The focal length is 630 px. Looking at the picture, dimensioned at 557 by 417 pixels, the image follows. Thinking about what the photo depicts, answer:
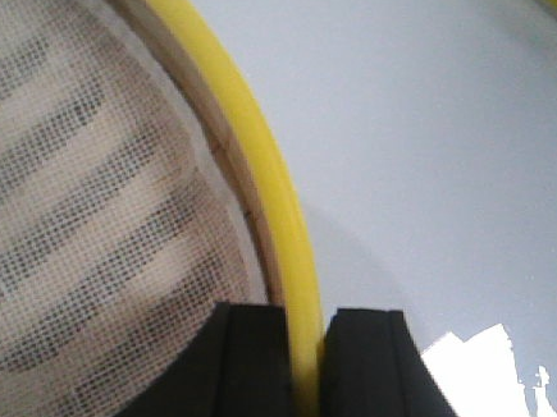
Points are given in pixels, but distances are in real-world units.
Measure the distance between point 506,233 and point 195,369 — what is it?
18.9cm

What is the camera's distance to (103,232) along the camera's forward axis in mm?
152

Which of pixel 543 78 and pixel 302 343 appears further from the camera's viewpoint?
pixel 543 78

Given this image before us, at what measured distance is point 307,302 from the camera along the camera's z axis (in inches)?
4.20

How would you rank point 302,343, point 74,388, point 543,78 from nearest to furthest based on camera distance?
point 302,343 < point 74,388 < point 543,78

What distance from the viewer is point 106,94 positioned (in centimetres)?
15.8

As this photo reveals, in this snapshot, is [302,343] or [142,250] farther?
[142,250]

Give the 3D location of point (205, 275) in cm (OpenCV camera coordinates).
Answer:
(-1.7, 1.6, 14.8)

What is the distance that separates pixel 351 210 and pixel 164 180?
0.11m

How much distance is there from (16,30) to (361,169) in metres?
0.13

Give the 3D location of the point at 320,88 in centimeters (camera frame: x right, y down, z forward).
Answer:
(1.7, -4.8, 25.2)

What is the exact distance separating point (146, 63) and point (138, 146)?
2.1 centimetres

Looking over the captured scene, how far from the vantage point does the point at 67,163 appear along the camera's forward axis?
15.7cm

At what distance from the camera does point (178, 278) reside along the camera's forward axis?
0.489ft

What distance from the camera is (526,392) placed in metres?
0.24

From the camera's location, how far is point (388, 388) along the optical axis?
0.296 ft

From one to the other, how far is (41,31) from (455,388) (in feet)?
0.60

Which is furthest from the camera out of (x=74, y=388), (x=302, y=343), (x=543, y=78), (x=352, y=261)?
(x=543, y=78)

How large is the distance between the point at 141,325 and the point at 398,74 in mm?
159

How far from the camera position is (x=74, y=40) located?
6.29 inches

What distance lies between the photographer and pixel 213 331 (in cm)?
10.4

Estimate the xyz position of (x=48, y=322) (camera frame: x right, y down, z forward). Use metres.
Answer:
(-0.053, 0.026, 0.148)

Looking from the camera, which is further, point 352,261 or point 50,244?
point 352,261
